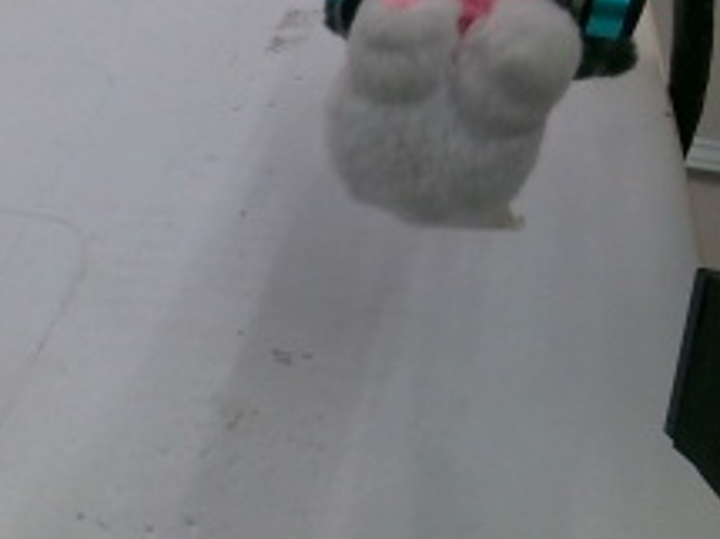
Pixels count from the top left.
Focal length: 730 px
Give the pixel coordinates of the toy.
column 453, row 68
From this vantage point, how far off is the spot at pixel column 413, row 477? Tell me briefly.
That's 26.0 centimeters.
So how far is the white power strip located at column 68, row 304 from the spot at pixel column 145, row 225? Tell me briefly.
I don't see a white power strip.
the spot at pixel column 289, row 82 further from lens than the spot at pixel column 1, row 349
Yes
